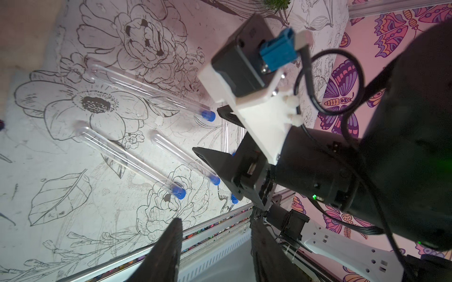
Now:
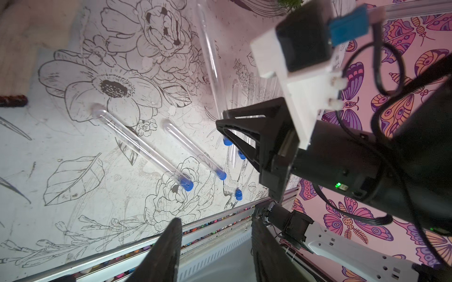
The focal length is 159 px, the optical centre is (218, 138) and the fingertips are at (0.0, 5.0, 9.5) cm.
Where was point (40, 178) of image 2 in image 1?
[24, 199]
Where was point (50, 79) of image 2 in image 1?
[27, 100]
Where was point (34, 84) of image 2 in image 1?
[10, 107]
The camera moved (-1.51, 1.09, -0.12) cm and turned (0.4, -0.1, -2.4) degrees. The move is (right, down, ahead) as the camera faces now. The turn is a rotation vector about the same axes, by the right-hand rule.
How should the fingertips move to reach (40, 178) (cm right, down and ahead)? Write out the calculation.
Match in image 1: (24, 199)
Lens distortion: small
With the camera's turn undone = (24, 199) rotated by (-0.4, 0.1, 2.4) degrees = (22, 192)
Shift in x = 22 - 40 = -18 px
Pixels from centre = 22 - 218 = -196 px
Depth = (focal length * move right - pixels from centre * move ahead) / shift = (159 * (-1.51) - (-196) * (-0.12)) / (-18) = (-240.09 - 23.52) / (-18) = -263.61 / (-18) = 14.6 cm
Right of the camera = (x - centre x) * depth / focal length = (40 - 218) * 14.6 / 159 = -16.3 cm
Down from the camera = (y - centre y) * depth / focal length = (178 - 138) * 14.6 / 159 = 3.7 cm
From the fingertips = (right, down, depth) - fingertips = (-16.3, 3.7, 14.6) - (0.0, 5.0, 9.5) = (-16.3, -1.3, 5.1) cm
Would closing now pinch that exact spot? no
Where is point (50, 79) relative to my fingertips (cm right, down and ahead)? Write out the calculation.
Match in image 1: (27, 100)
Lens distortion: small
With the camera's turn undone = (27, 100) rotated by (-0.4, 0.1, 2.4) degrees = (30, 93)
Shift in x = 30 - 50 = -20 px
Pixels from centre = 30 - 218 = -188 px
Depth = (focal length * move right - pixels from centre * move ahead) / shift = (159 * (-1.51) - (-188) * (-0.12)) / (-20) = (-240.09 - 22.56) / (-20) = -262.65 / (-20) = 13.1 cm
Right of the camera ≈ -13.9 cm
Down from the camera ≈ -4.6 cm
From the fingertips = (right, down, depth) - fingertips = (-13.9, -4.6, 13.1) - (0.0, 5.0, 9.5) = (-13.9, -9.6, 3.6) cm
Would closing now pinch that exact spot? no
